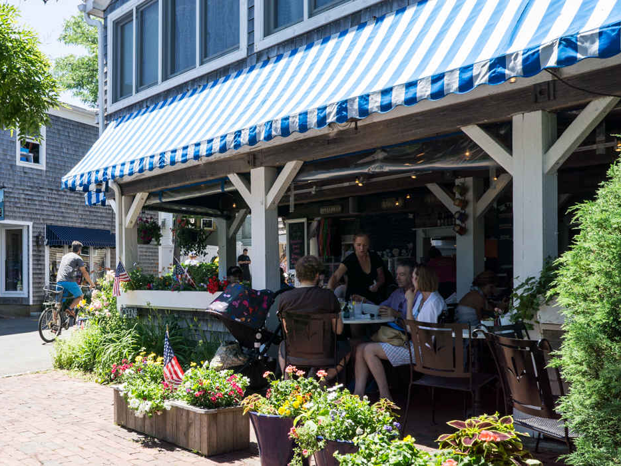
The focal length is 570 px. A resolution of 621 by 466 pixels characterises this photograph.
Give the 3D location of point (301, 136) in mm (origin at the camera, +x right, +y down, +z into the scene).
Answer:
(-103, -1060, 6246)

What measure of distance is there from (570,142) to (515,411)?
81.5 inches

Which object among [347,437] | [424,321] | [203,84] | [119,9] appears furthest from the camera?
[119,9]

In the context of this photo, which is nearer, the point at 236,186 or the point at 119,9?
the point at 236,186

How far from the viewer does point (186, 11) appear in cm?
892

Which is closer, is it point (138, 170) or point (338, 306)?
point (338, 306)

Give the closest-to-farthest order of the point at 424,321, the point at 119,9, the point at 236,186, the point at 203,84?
the point at 424,321
the point at 236,186
the point at 203,84
the point at 119,9

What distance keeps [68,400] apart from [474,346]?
448 centimetres

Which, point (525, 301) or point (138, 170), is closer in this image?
point (525, 301)

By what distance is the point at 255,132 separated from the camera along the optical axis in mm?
5727

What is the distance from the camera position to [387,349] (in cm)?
517

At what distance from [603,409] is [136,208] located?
7624 millimetres

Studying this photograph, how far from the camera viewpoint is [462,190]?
839 centimetres

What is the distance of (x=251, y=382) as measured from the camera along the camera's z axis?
18.8 ft

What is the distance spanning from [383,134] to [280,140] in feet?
4.55

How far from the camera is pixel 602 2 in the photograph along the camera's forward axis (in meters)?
3.70

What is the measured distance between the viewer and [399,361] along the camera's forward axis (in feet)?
16.9

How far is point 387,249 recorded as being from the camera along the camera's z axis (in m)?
11.2

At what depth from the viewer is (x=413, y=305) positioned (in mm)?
5511

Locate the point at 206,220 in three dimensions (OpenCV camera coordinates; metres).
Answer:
(-3.58, -0.42, 19.41)

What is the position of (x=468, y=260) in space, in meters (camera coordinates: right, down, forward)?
(2.34, 0.41, 8.35)

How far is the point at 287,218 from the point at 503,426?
1085cm

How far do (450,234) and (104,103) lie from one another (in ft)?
22.7
